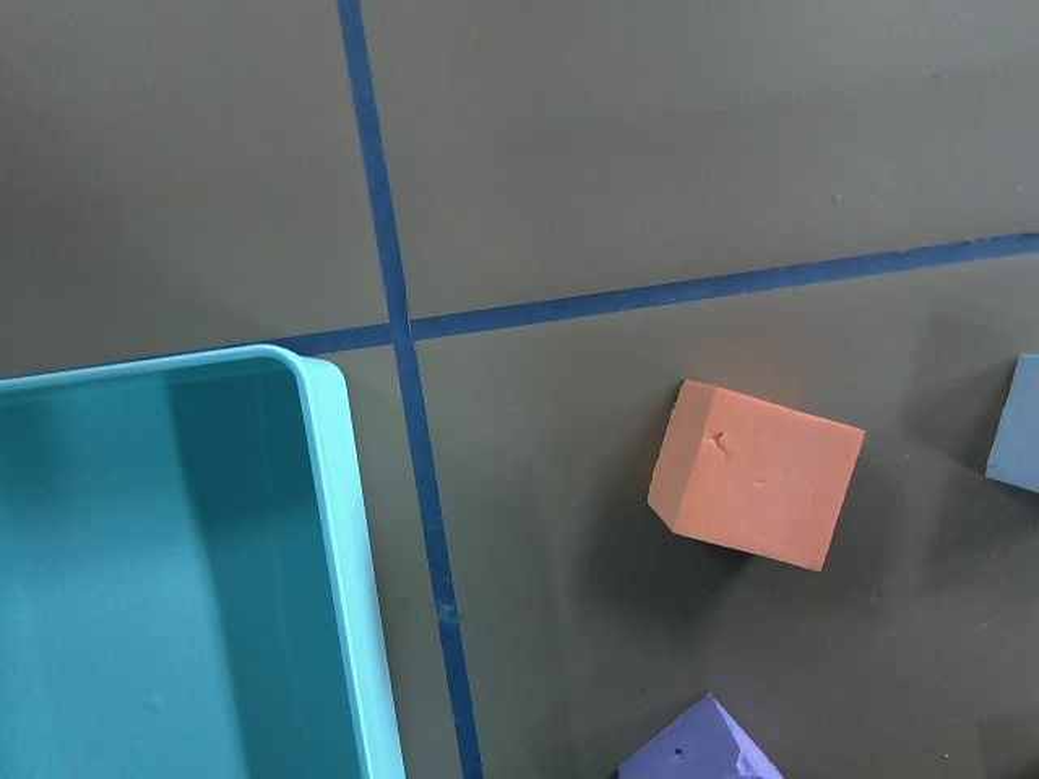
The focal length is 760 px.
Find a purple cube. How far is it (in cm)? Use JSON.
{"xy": [702, 745], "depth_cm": 34.0}
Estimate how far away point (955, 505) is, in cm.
36.4
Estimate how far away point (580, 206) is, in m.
0.344
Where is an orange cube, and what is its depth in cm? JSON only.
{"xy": [752, 474], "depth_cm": 29.8}
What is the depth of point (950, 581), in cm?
36.8
